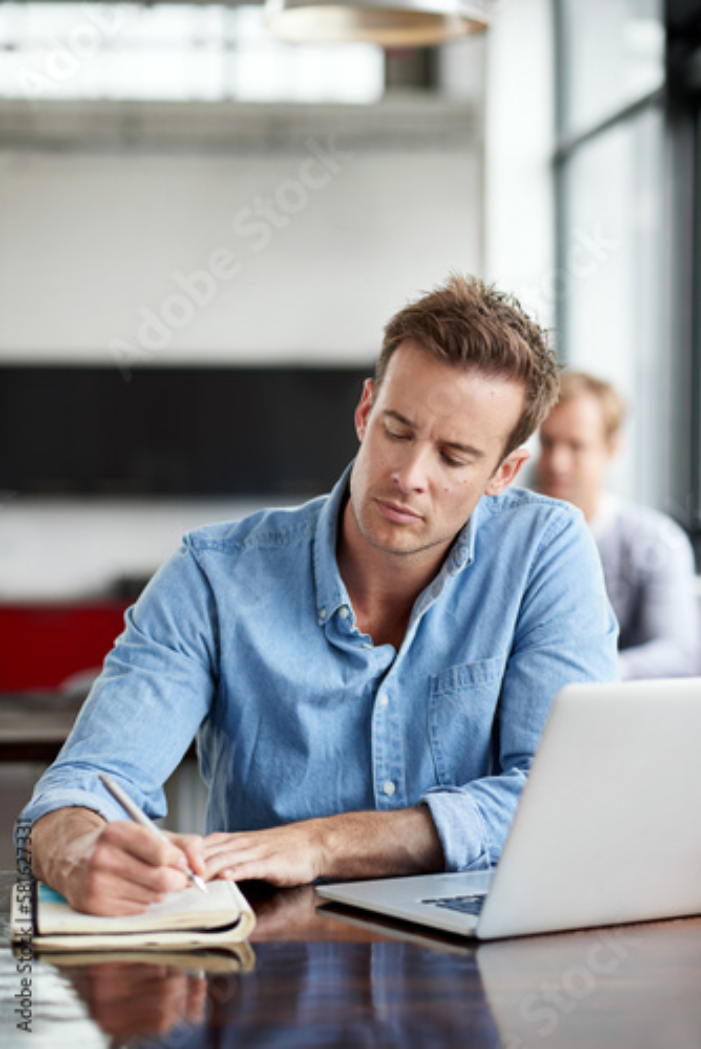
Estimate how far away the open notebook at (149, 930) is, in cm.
225.8
